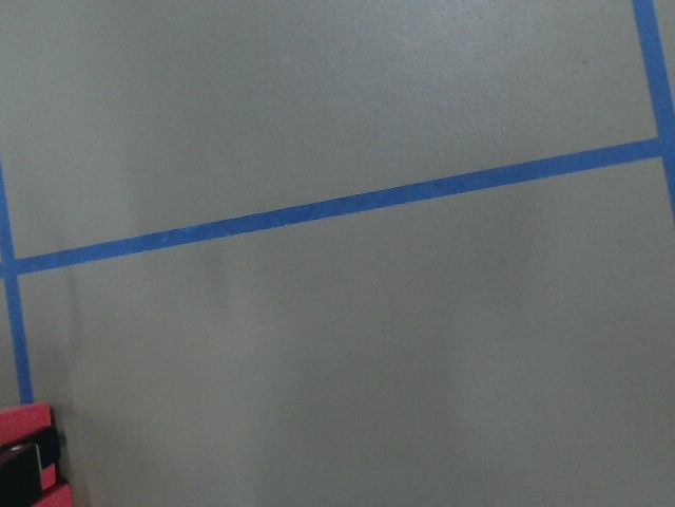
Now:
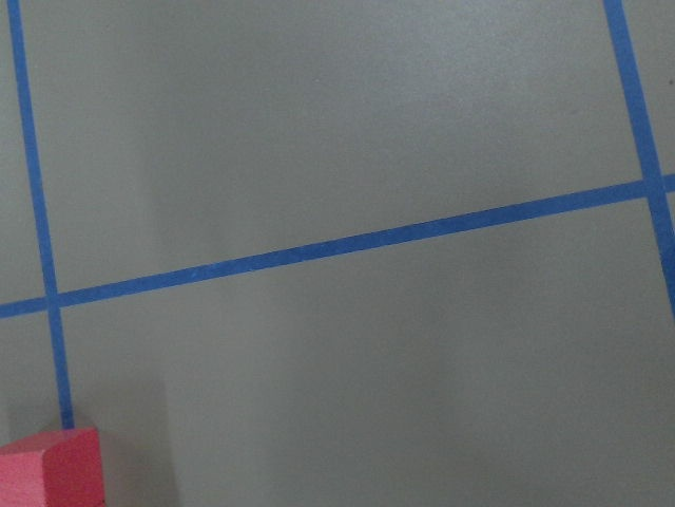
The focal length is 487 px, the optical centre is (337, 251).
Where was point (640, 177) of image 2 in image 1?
[655, 135]
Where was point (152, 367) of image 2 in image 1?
[118, 340]
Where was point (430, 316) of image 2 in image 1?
[423, 286]
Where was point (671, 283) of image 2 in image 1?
out of view
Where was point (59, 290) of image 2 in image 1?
[17, 256]
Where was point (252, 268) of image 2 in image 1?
[229, 233]
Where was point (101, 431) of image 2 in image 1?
[63, 410]
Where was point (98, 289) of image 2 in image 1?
[59, 255]
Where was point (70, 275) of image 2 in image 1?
[28, 240]
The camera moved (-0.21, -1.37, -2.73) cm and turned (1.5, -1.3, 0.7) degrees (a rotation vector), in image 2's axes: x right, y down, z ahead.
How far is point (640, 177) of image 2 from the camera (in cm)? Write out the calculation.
Match in image 1: (655, 135)
Lens distortion: small
Without the rotation = (655, 135) rotated by (-1.5, 1.3, -0.7) degrees = (668, 143)
Parallax in y = 143 - 177 = -34 px
Pixels from centre = 143 - 251 = -108 px
Depth = (focal length * move down - pixels from centre * move ahead) / parallax = (487 * (-1.37) - (-108) * (-2.73)) / (-34) = (-667.19 - 294.84) / (-34) = -962.03 / (-34) = 28.3 cm
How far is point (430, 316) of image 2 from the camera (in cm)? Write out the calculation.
Match in image 1: (423, 286)
Lens distortion: small
Without the rotation = (423, 286) rotated by (-1.5, 1.3, -0.7) degrees = (435, 298)
Parallax in y = 298 - 316 = -18 px
Pixels from centre = 298 - 251 = 47 px
Depth = (focal length * move down - pixels from centre * move ahead) / parallax = (487 * (-1.37) - 47 * (-2.73)) / (-18) = (-667.19 - (-128.31)) / (-18) = -538.88 / (-18) = 29.9 cm
